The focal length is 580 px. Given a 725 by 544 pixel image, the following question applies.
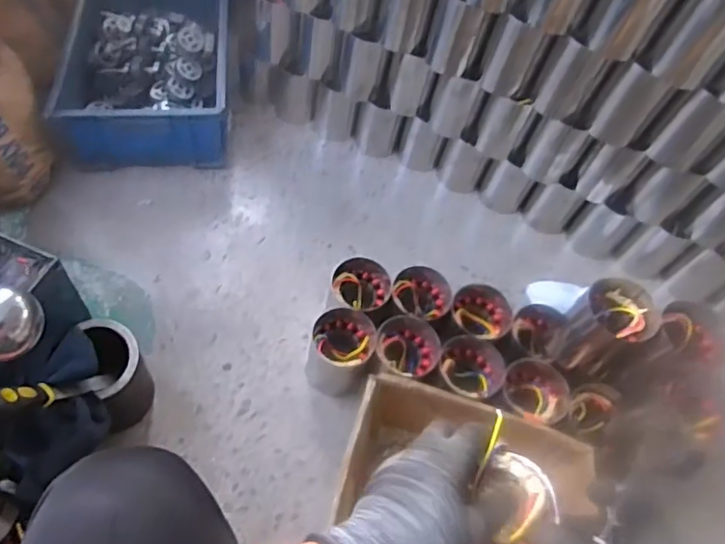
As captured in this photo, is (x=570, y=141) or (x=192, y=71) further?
(x=192, y=71)

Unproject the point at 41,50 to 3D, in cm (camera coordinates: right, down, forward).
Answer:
(-65.2, -45.0, 110.2)

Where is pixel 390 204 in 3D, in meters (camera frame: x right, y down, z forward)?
(0.053, -0.133, 1.128)

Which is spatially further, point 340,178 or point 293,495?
point 340,178

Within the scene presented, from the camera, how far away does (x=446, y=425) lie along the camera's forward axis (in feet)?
1.60

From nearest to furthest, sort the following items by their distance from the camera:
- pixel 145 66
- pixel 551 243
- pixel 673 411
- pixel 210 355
pixel 673 411, pixel 210 355, pixel 145 66, pixel 551 243

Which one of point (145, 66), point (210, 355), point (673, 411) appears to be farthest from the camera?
point (145, 66)

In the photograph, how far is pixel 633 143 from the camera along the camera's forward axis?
0.91 m

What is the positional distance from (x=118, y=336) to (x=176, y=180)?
1.367ft

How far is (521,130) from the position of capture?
983mm

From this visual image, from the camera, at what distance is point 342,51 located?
1011 mm

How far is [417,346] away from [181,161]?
55.4cm

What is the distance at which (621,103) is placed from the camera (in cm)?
86.8

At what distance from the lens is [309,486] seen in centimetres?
83.1

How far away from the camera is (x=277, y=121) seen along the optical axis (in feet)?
3.96

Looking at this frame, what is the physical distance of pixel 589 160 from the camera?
3.191ft

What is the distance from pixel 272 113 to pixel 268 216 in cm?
27.6

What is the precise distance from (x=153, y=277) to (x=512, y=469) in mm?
692

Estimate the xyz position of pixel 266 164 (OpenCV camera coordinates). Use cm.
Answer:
(-19.3, -21.7, 113.8)

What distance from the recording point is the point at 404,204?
1.13m

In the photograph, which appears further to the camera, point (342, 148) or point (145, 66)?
point (342, 148)

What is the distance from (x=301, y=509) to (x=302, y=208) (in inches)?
20.80

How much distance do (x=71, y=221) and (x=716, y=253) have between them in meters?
1.10
